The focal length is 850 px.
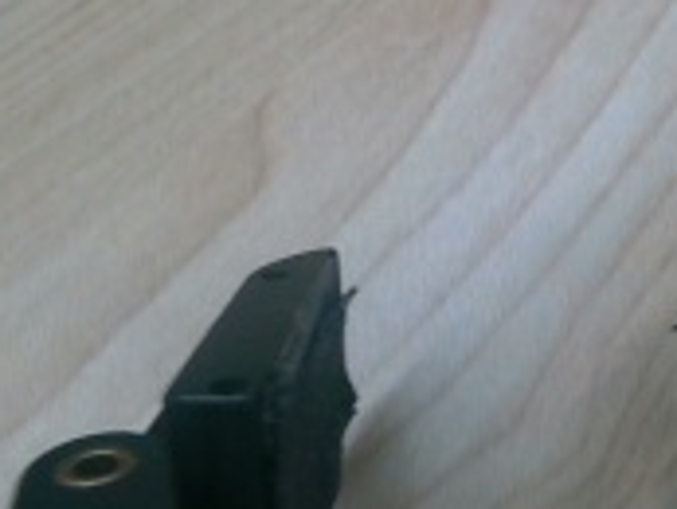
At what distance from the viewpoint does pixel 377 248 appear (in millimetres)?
128

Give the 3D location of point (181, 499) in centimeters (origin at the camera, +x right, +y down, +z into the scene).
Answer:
(-1.3, 2.1, 7.4)

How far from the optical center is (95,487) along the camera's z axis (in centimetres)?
7.1

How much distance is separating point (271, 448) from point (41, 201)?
0.08 m

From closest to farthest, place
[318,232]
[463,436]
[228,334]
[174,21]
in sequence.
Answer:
1. [228,334]
2. [463,436]
3. [318,232]
4. [174,21]

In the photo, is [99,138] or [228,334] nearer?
[228,334]

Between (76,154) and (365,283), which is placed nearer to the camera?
(365,283)

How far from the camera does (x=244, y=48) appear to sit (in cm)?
15.2

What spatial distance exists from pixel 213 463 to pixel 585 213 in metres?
0.07

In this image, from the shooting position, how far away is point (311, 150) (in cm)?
13.9

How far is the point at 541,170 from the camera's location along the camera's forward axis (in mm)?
129

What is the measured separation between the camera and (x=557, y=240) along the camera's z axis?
0.403ft

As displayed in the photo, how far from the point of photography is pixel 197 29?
0.16 metres

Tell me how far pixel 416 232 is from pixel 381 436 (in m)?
0.03

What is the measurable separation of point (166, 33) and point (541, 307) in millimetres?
83

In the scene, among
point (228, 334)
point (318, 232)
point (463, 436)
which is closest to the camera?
point (228, 334)

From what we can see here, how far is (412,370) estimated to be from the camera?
11.7 centimetres

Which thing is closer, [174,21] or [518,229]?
[518,229]

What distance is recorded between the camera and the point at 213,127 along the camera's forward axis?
0.474ft

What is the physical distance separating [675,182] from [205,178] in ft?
0.24

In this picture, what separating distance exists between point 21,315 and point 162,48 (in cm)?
5.2

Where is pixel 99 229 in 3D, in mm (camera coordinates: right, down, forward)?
(-35, -3, 138)

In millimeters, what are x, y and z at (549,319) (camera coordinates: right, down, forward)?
(30, 9, 117)
